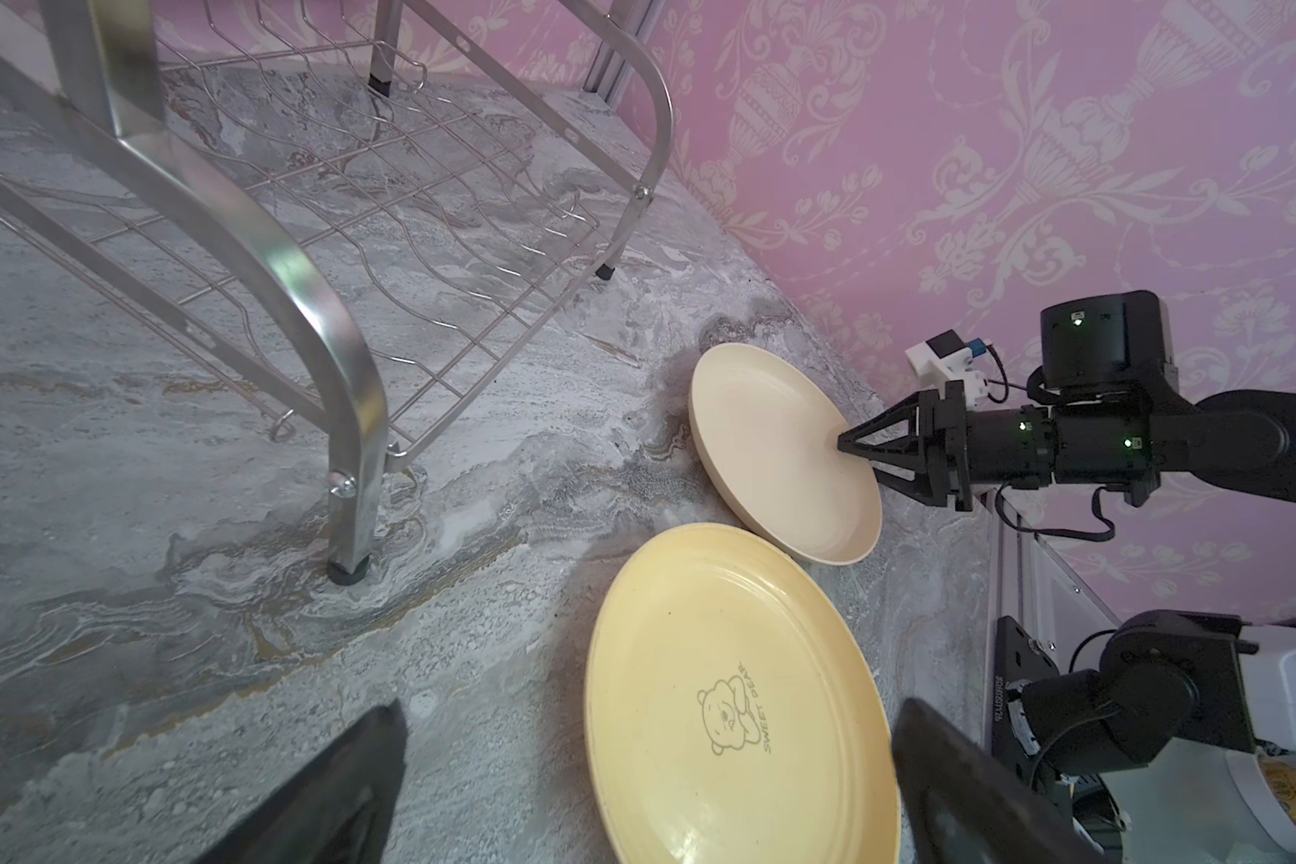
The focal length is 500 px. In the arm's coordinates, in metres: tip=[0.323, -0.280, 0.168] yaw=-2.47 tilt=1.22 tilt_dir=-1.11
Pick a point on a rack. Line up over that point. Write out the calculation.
Rack: at (293, 197)
Spot straight below the gripper: (445, 816)
Gap right in the image ≈ -0.168 m
Gap up in the image ≈ 0.293 m
Image right, in the arm's axes = (cos(yaw), sin(yaw)) = (cos(-2.47), sin(-2.47)) = (-0.783, -0.622)
Image up, in the arm's axes = (-sin(yaw), cos(yaw)) = (0.622, -0.783)
Move = gap right × image right + gap up × image up = -0.168 × (-0.783, -0.622) + 0.293 × (0.622, -0.783) = (0.314, -0.125) m
Target = tip + move = (0.323, -0.280) + (0.314, -0.125) = (0.637, -0.405) m
Distance to move = √(0.314² + (-0.125)²) = 0.338 m
Lined up to begin with (within 0.02 m)? 0.338 ≥ 0.02, so no
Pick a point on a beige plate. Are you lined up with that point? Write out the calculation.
Beige plate: at (767, 424)
Spot straight below the gripper: (445, 816)
Gap right in the image ≈ 0.215 m
Gap up in the image ≈ 0.280 m
Image right, in the arm's axes = (cos(yaw), sin(yaw)) = (cos(-2.47), sin(-2.47)) = (-0.783, -0.622)
Image up, in the arm's axes = (-sin(yaw), cos(yaw)) = (0.622, -0.783)
Move = gap right × image right + gap up × image up = 0.215 × (-0.783, -0.622) + 0.280 × (0.622, -0.783) = (0.006, -0.353) m
Target = tip + move = (0.323, -0.280) + (0.006, -0.353) = (0.329, -0.633) m
Distance to move = √(0.006² + (-0.353)²) = 0.353 m
Lined up (within 0.02 m)? 0.353 ≥ 0.02, so no
